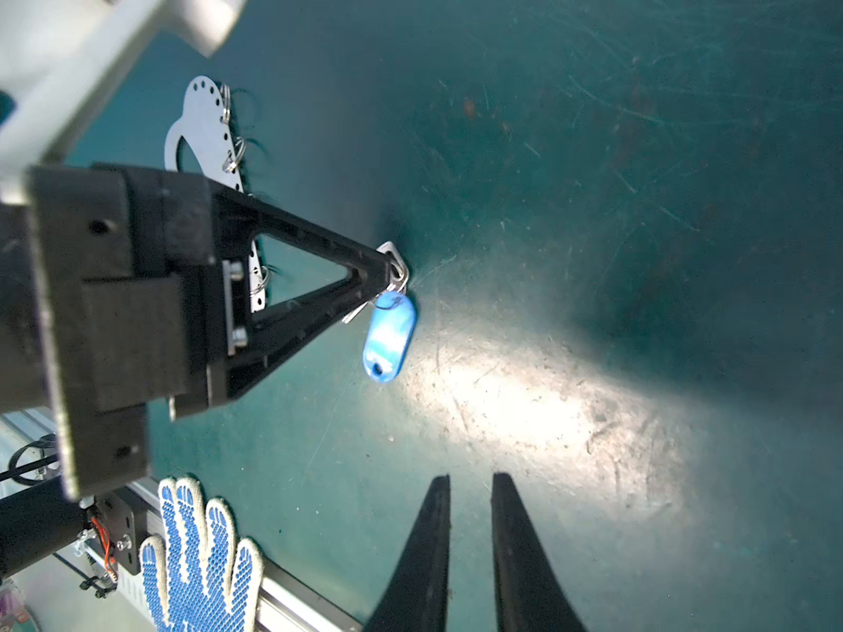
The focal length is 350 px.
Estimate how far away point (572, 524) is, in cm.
15.7
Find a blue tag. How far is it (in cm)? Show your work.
Position in the image: (395, 317)
Opposite edges: (378, 381), (400, 292)
Apparent size = √((400 − 378)² + (381 − 292)²) = 92 px
Real size ≈ 4.9 cm
Depth = focal length × real size / apparent size = 350 × 4.9 / 92 = 18.6 cm
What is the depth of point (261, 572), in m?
0.254
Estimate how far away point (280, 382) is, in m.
0.228
